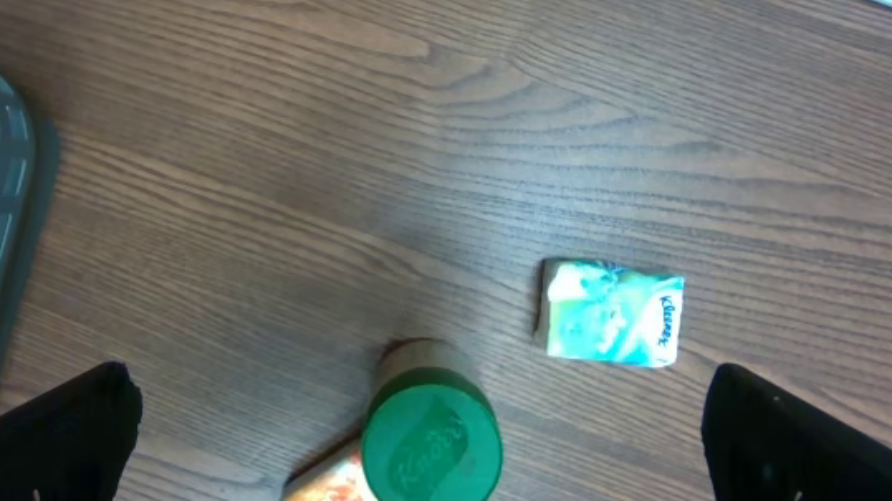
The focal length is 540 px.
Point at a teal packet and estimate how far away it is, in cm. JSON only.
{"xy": [613, 305], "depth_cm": 29.4}
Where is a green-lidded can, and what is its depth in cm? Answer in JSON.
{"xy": [432, 445], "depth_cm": 23.9}
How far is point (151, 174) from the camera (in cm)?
33.0
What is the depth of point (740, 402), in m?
0.08
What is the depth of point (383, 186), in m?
0.33
